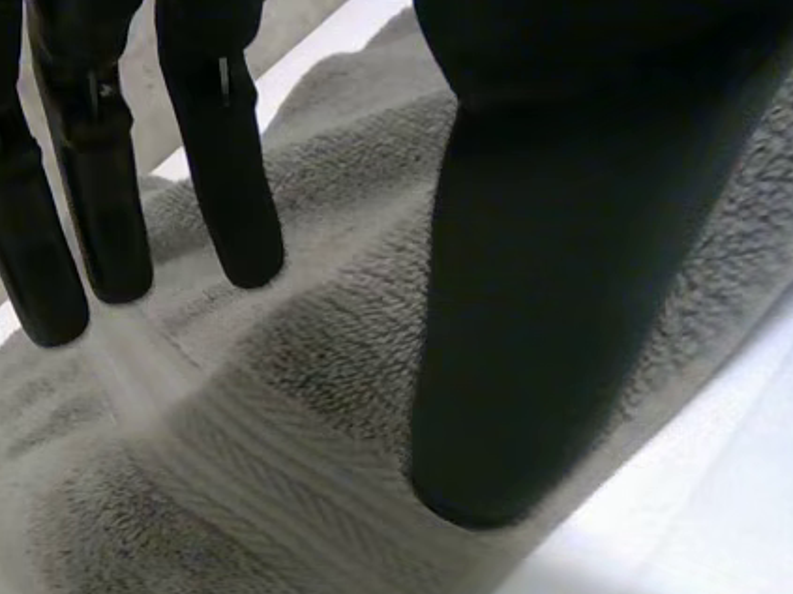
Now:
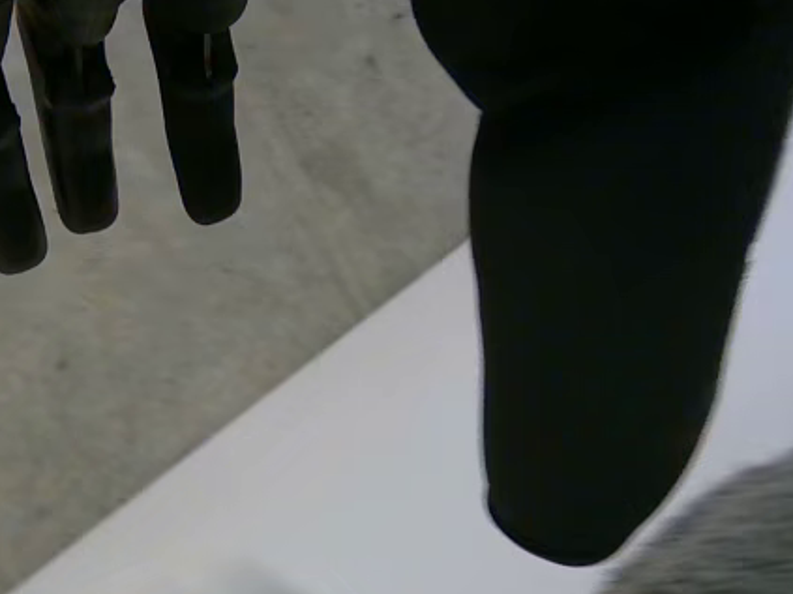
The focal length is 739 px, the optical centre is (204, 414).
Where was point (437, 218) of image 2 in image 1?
[152, 128]
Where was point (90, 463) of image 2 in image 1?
out of view
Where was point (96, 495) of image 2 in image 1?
out of view
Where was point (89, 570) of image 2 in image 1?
out of view
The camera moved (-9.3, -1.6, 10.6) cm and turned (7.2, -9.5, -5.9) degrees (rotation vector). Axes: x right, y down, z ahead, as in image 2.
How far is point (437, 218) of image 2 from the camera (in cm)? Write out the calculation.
Match in image 1: (152, 128)
Lens distortion: small
Without the rotation = (152, 128) rotated by (-7.2, 9.5, 5.9) degrees = (298, 232)
Disparity in x = 298 - 437 = -139 px
Pixels from centre = 298 - 204 = 94 px
Depth = (focal length × move right - pixels from centre × move ahead) / disparity = (739 × (-9.3) - 94 × 10.6) / (-139) = (-6872.7 - 996.4) / (-139) = -7869.1 / (-139) = 56.6 cm
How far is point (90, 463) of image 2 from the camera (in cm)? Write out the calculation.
Match in image 1: out of view, so can't triangulate
Depth by eye ≈ 49.0 cm
